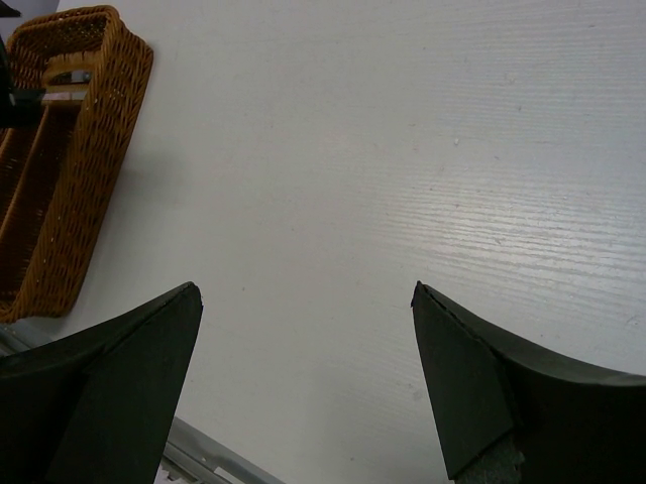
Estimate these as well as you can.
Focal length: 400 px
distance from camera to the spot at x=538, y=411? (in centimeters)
6.4 centimeters.

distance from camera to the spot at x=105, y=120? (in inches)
18.5 inches.

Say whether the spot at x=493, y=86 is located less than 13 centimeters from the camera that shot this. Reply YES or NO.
NO.

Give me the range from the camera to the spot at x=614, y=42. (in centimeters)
25.4 centimeters.

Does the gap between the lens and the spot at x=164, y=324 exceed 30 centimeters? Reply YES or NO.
NO.

